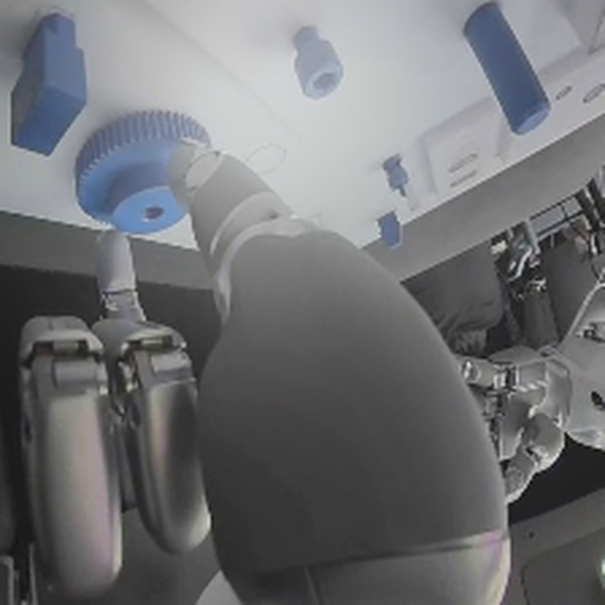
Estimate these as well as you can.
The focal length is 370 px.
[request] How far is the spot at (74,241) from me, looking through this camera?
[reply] 17.6 centimeters
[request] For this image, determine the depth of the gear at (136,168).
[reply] 11.7 centimeters
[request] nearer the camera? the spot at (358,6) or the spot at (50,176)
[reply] the spot at (358,6)
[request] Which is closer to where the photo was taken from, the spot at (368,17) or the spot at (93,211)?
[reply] the spot at (368,17)
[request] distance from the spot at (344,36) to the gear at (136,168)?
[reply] 8.1 centimeters
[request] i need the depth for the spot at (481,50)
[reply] 11.1 centimeters
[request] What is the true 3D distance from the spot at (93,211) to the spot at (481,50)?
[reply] 15.6 centimeters
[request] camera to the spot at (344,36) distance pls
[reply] 10.3 centimeters
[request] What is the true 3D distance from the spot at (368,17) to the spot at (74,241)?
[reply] 17.6 centimeters
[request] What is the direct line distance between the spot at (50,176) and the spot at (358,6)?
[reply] 12.5 centimeters
